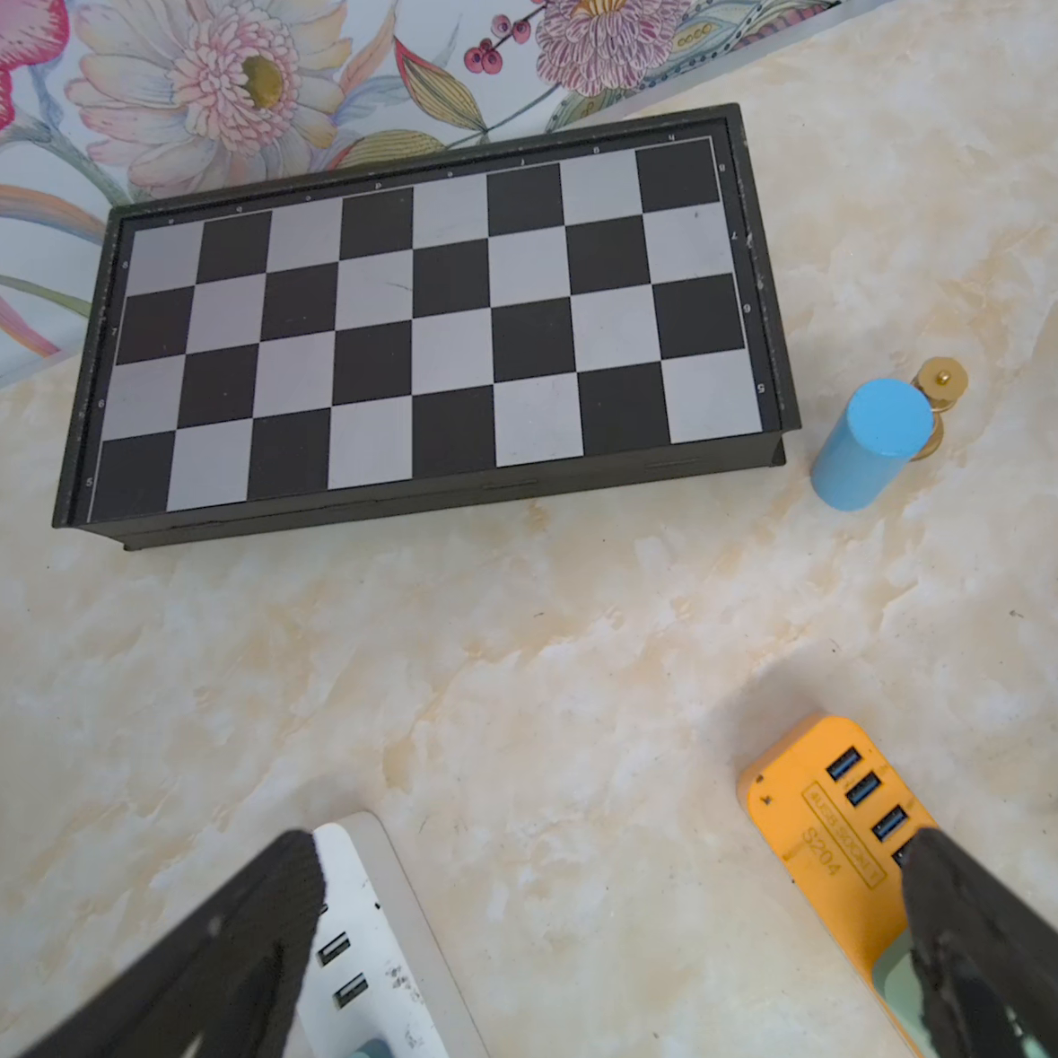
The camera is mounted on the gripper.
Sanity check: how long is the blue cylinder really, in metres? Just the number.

0.057

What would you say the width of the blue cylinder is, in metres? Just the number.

0.027

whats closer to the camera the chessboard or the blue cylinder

blue cylinder

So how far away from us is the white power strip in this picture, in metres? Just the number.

0.209

